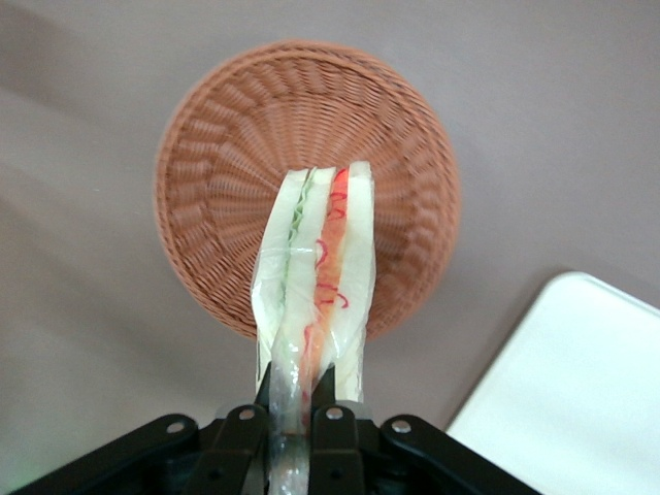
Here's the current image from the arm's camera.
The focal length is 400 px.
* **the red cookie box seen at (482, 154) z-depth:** Red cookie box not found.
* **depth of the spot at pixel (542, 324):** 0.431 m.
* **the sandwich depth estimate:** 0.164 m.
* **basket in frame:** Yes.
